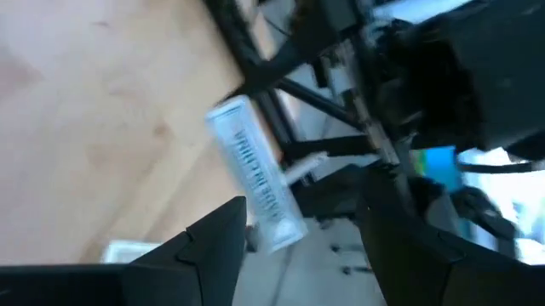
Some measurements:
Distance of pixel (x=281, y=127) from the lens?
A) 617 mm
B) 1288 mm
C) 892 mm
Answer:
A
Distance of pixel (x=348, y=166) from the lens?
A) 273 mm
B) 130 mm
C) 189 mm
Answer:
C
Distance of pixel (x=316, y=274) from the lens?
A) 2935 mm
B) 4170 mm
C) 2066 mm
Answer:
A
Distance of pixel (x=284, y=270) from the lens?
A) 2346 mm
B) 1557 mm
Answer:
A
